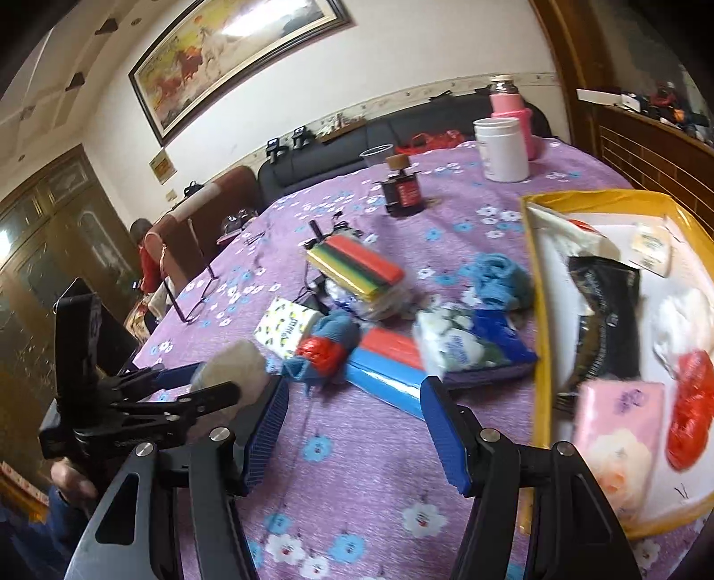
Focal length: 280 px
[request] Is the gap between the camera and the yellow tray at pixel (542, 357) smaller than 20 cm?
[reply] yes
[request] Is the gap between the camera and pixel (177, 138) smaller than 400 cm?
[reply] yes
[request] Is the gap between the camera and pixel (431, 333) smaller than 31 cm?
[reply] yes
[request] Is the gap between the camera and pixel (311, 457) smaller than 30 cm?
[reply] yes
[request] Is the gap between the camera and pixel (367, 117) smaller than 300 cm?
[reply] yes
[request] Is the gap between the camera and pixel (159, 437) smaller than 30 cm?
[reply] yes
